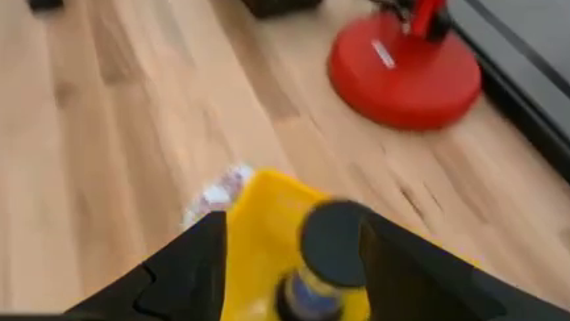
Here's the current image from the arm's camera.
[request] distance camera the surface at 311,105
[reply] 40.4 centimeters
[request] Tell me the distance between the camera and the surface at 304,270.
[reply] 21.2 centimeters
[request] Is the surface at 144,69 less than 54 centimeters away from where the picture was taken? Write 1 for yes and 0 for no.
[reply] 1
[request] Out of the surface at 553,45 and the surface at 371,29, which is closer in?
[reply] the surface at 371,29
[request] From this vantage point, how far off is the surface at 279,12?
[reply] 46.9 centimeters
[request] how far is it the surface at 452,78 to the surface at 371,29
[reply] 9.3 centimeters
[request] Say whether the surface at 452,78 is located less than 79 centimeters from the camera that shot this. Write 1 for yes and 0 for no.
[reply] 1
[request] Estimate the real-world distance between the surface at 144,69 and the surface at 304,270.
[reply] 27.7 centimeters
